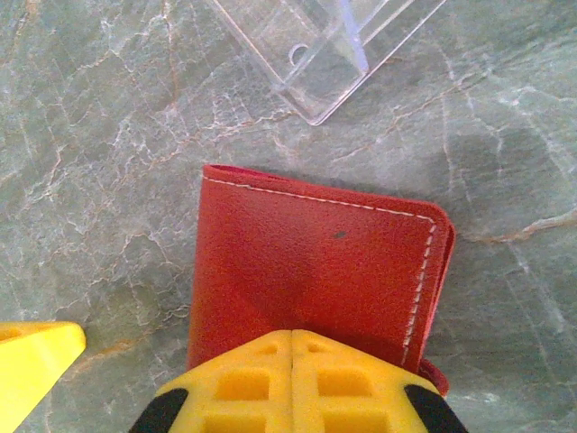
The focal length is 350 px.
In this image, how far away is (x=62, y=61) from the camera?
0.160 metres

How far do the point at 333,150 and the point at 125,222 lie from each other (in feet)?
0.322

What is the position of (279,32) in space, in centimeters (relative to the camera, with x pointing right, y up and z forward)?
(-0.4, 5.7, 11.1)

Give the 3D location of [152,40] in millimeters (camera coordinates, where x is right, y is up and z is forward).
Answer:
(-54, 67, 135)

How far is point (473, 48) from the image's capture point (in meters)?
0.088

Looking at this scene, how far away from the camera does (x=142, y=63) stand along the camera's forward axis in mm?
138

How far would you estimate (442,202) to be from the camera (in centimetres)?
9.5

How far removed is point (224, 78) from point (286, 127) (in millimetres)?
30

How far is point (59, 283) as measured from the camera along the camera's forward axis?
7.04 inches

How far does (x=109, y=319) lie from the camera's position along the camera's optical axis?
0.536 ft

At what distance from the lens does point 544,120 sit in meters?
0.083

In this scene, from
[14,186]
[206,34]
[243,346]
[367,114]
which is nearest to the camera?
[243,346]

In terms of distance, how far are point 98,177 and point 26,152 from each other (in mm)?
57

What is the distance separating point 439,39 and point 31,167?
195 mm

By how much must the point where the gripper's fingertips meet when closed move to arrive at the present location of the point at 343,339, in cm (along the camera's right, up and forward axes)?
(1.3, 0.2, 0.0)

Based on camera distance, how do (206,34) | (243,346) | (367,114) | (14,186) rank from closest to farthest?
(243,346)
(367,114)
(206,34)
(14,186)

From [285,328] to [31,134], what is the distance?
6.63 inches

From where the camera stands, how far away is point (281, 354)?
77 mm

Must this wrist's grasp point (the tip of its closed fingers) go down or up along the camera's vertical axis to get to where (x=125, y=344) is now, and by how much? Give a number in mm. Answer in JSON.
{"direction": "down", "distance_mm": 25}

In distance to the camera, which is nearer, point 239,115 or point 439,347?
point 439,347

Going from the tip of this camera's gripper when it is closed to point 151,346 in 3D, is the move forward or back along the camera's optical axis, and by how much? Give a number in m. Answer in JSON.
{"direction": "forward", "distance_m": 0.059}

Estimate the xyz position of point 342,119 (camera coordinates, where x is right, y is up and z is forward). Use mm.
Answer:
(15, 28, 105)

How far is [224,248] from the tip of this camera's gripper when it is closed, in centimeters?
3.4

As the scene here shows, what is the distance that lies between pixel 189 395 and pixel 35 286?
0.576ft

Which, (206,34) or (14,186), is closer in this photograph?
(206,34)

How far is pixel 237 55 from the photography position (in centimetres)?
11.9
